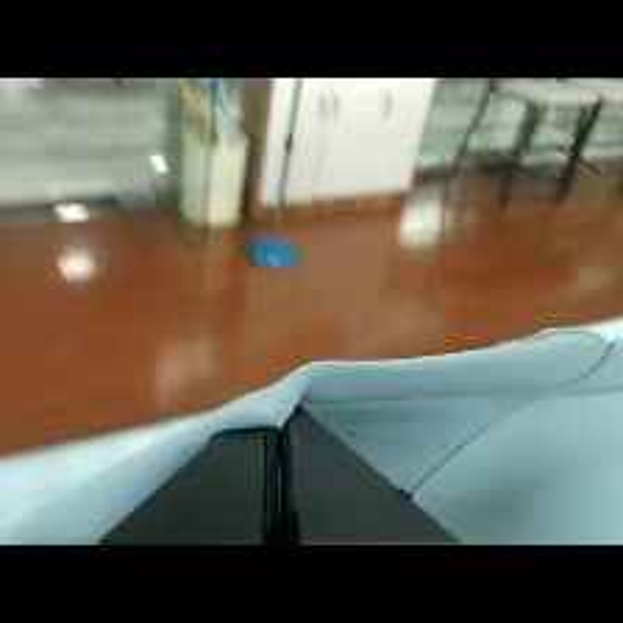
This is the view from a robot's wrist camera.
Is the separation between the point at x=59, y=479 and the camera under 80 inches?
Yes.
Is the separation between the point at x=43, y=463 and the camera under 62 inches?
Yes.
